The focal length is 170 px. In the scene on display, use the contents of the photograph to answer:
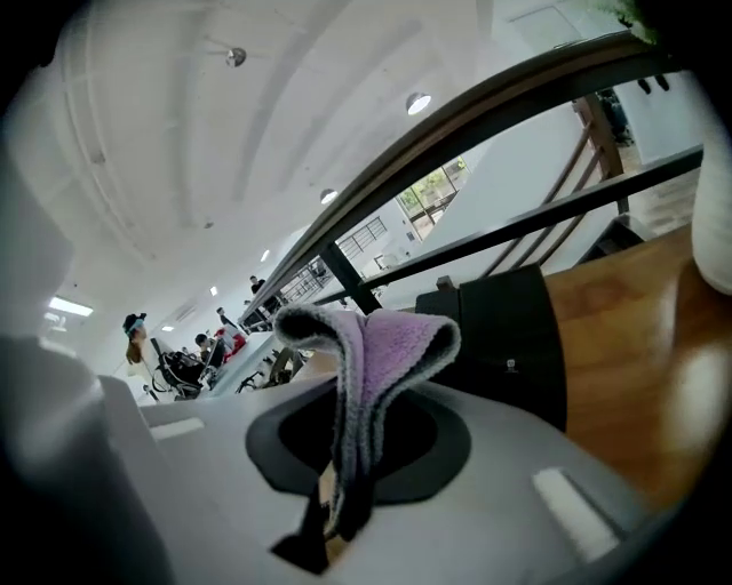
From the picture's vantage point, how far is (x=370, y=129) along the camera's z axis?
148.06 inches

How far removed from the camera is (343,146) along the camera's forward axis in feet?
13.61

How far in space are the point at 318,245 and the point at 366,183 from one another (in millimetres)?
251

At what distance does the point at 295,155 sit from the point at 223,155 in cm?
191.4

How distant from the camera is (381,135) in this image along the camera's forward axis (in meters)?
4.04

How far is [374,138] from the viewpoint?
4.12m

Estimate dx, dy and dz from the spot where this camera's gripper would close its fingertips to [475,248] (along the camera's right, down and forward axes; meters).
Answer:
(0.259, -0.150, 0.241)

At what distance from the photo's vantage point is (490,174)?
1.21 m

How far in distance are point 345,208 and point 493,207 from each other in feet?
5.22

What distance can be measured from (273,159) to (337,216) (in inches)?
201.34

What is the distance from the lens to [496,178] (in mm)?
1178

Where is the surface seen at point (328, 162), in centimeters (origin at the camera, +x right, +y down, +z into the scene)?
(-106.8, -394.2, 455.2)

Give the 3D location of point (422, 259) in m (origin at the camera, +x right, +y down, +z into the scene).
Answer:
(0.156, -0.084, 0.444)

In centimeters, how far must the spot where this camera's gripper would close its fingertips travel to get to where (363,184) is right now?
37.0

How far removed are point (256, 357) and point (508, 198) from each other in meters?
2.40

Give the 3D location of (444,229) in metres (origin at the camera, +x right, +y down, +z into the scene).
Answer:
(0.825, -0.639, 1.629)

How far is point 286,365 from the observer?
98.3cm

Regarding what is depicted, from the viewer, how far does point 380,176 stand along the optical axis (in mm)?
314

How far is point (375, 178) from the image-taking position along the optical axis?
0.32 metres

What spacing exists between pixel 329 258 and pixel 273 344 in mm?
995
